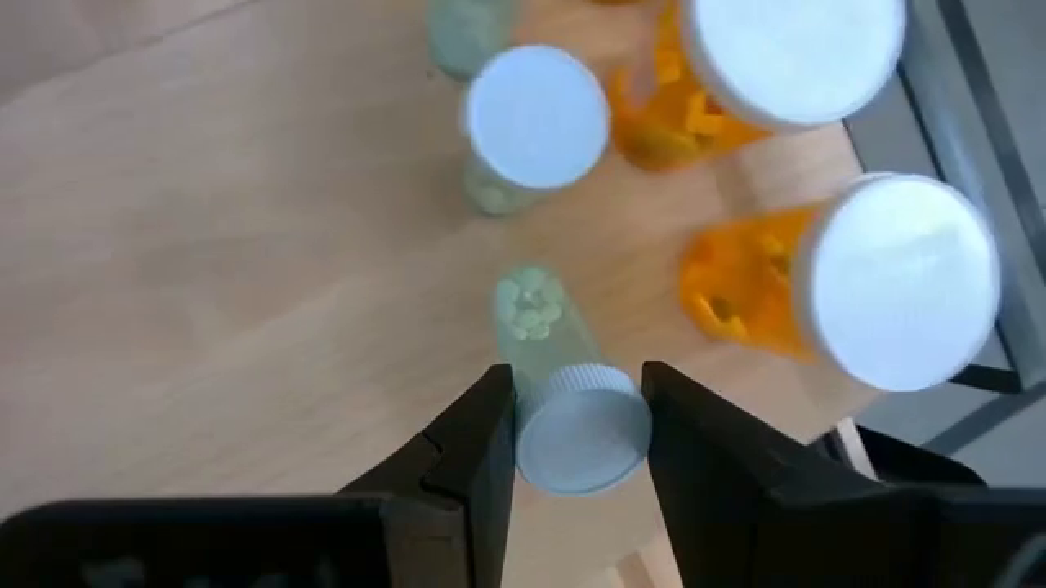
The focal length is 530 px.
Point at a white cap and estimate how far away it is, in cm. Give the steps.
Position in the image: (531, 124)
Opposite edges: (537, 46), (537, 190)
Span in the image = 190 − 46 = 144 px
Real span ≈ 2.6 cm
Depth = focal length × real span / span in the image = 530 × 2.6 / 144 = 9.6 cm
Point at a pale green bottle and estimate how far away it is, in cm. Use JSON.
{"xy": [564, 400], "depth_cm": 9.1}
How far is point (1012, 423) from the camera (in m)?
1.380
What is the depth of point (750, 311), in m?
0.140
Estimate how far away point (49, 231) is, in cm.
13.5
